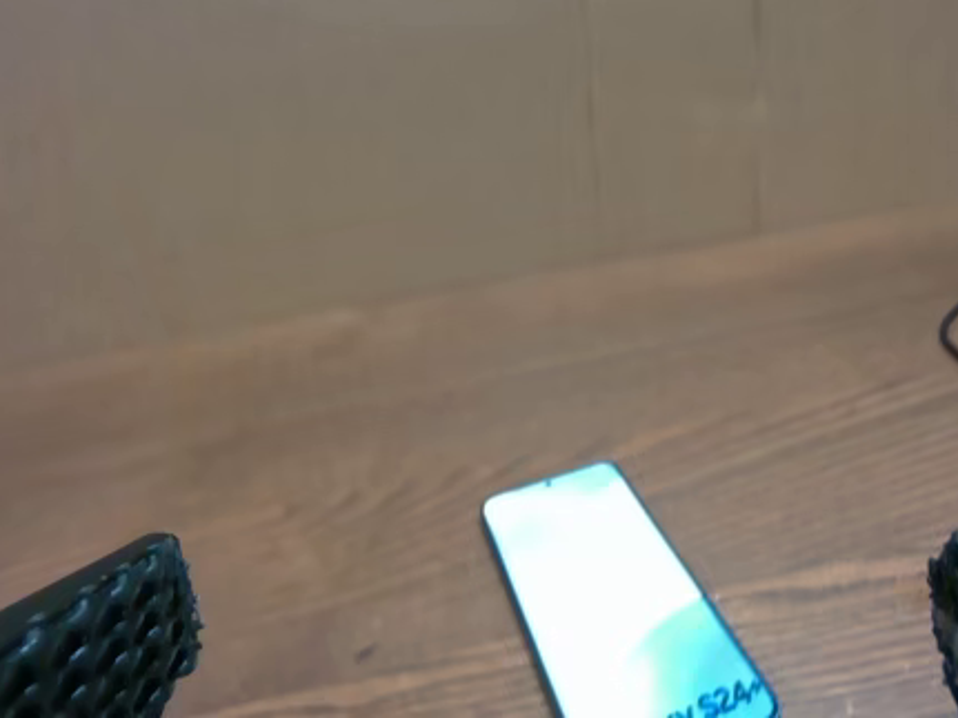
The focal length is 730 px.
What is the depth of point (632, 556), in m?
0.321
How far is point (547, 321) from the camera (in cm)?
55.5
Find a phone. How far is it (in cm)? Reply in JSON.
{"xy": [643, 659], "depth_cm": 27.5}
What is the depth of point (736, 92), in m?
0.608
